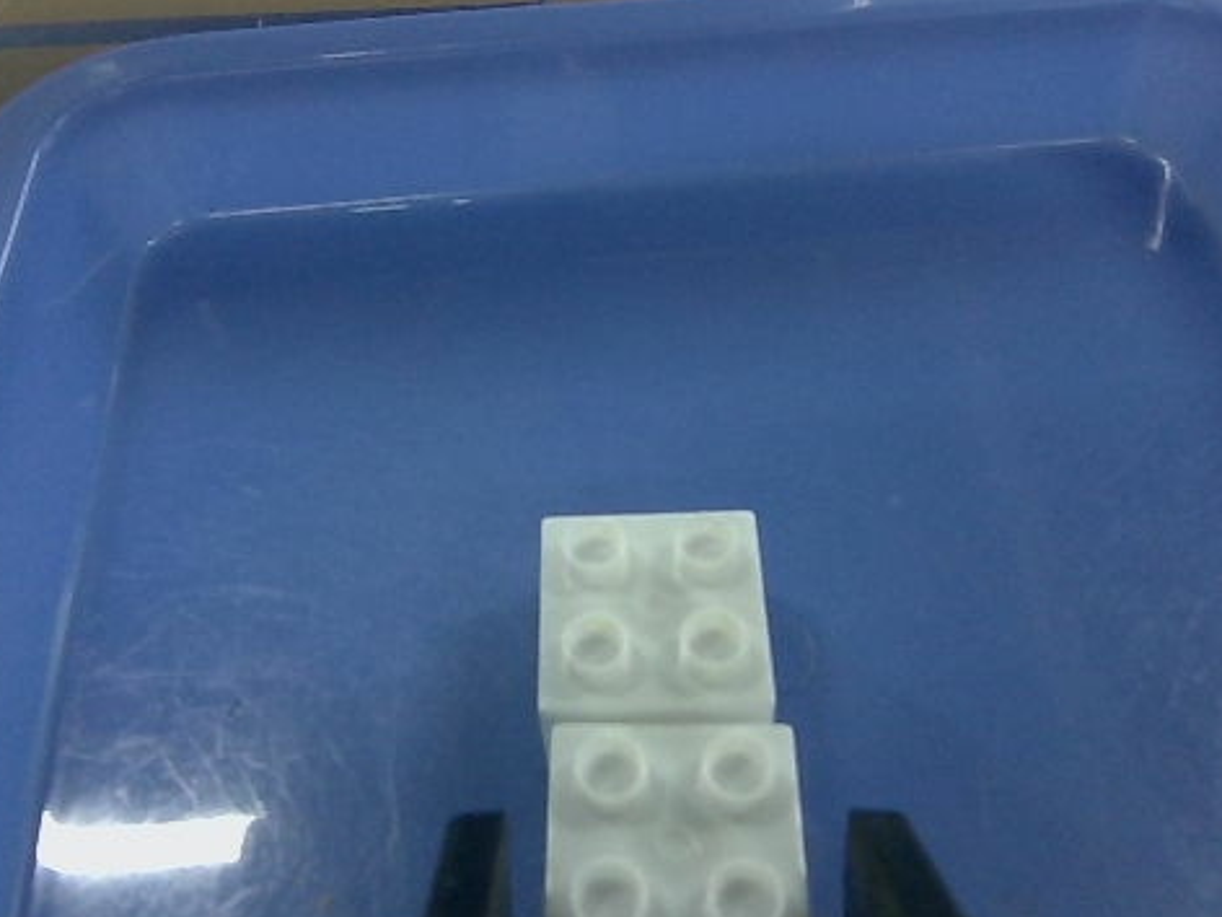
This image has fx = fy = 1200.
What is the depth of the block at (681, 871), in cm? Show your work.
Actual span ~ 3.1 cm
Opposite edges: (547, 871), (803, 871)
Span in pixels = 803 - 547 = 256 px
Depth = focal length * actual span / span in pixels = 1200 * 3.1 / 256 = 14.5 cm
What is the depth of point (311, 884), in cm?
16.8
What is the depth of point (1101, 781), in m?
0.17
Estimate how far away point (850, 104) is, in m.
0.26
